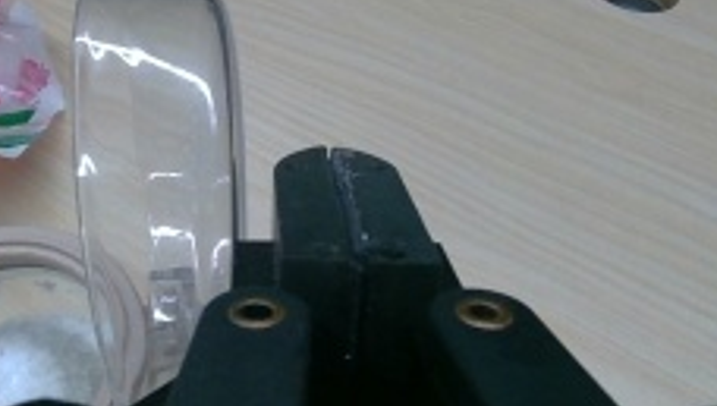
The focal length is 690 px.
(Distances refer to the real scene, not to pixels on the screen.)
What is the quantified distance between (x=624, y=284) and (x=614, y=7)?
198mm

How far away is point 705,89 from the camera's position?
37.6 cm

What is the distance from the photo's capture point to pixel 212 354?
0.066m

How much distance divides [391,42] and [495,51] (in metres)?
0.057

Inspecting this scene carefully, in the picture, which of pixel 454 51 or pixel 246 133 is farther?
pixel 454 51

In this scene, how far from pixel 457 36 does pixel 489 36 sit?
18 mm

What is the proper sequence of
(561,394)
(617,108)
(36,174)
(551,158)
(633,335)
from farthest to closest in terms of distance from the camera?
(617,108)
(551,158)
(36,174)
(633,335)
(561,394)

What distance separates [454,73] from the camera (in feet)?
1.217

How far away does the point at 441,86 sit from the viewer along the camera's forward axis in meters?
0.364

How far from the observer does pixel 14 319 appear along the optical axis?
0.179 metres

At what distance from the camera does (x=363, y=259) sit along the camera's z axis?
3.26 inches

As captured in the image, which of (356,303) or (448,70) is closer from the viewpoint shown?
(356,303)

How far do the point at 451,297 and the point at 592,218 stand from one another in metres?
0.254

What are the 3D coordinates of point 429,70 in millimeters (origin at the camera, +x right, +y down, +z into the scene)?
(37, -72, 372)

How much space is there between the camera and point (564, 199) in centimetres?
32.1

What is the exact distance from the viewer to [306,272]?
82mm

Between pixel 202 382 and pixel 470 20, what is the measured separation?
371 mm

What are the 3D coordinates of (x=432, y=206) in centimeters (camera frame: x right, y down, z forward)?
(3.2, 0.1, 31.3)

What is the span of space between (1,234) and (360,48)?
0.810 feet

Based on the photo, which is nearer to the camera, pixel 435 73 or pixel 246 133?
pixel 246 133

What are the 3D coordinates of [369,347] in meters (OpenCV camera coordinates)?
(0.001, 0.017, 0.084)

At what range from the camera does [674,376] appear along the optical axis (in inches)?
10.64

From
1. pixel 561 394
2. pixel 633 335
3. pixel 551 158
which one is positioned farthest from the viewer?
pixel 551 158
